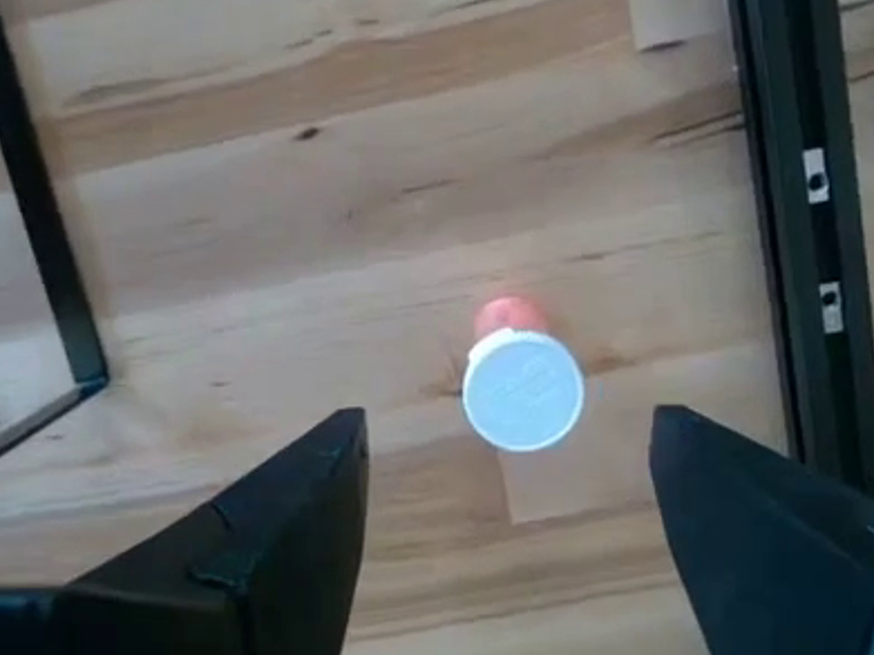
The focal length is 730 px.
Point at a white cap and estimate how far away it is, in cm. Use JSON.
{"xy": [524, 374], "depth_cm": 15.9}
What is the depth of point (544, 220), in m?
0.216
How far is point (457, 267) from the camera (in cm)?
21.9
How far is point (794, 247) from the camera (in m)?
0.194
